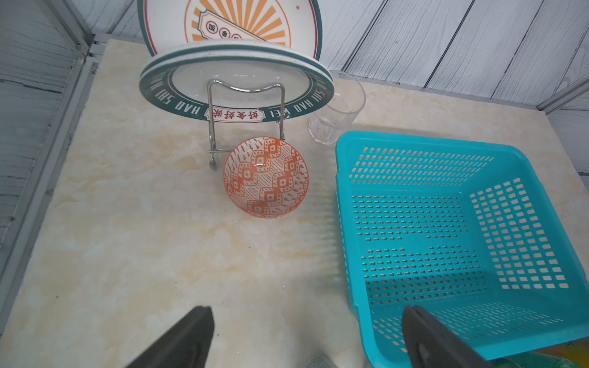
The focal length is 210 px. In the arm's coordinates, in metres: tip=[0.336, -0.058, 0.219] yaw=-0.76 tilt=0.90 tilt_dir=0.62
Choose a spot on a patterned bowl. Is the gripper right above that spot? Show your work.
Patterned bowl: pixel (264, 171)
Going straight down, the gripper lands at: (266, 298)
Gap right in the picture ≈ -0.015 m
Gap up in the picture ≈ 0.171 m
Picture right, in the arm's axes = (cos(yaw), sin(yaw)) = (cos(-0.76), sin(-0.76)) = (0.725, -0.689)
Picture up, in the arm's axes = (-sin(yaw), cos(yaw)) = (0.689, 0.725)
Move = gap right × picture right + gap up × picture up = -0.015 × (0.725, -0.689) + 0.171 × (0.689, 0.725) = (0.107, 0.134) m
Goal = tip + move = (0.336, -0.058) + (0.107, 0.134) = (0.443, 0.076) m
Length of the move = √(0.107² + 0.134²) = 0.171 m
Lined up (within 0.02 m)? 0.171 ≥ 0.02, so no
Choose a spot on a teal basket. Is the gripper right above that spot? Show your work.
Teal basket: pixel (455, 239)
Going straight down, the gripper lands at: (266, 298)
Gap right in the picture ≈ 0.337 m
Gap up in the picture ≈ 0.088 m
Picture right, in the arm's axes = (cos(yaw), sin(yaw)) = (cos(-0.76), sin(-0.76)) = (0.725, -0.689)
Picture up, in the arm's axes = (-sin(yaw), cos(yaw)) = (0.689, 0.725)
Move = gap right × picture right + gap up × picture up = 0.337 × (0.725, -0.689) + 0.088 × (0.689, 0.725) = (0.305, -0.168) m
Goal = tip + move = (0.336, -0.058) + (0.305, -0.168) = (0.641, -0.226) m
Length of the move = √(0.305² + (-0.168)²) = 0.348 m
Lined up (within 0.02 m)? 0.348 ≥ 0.02, so no
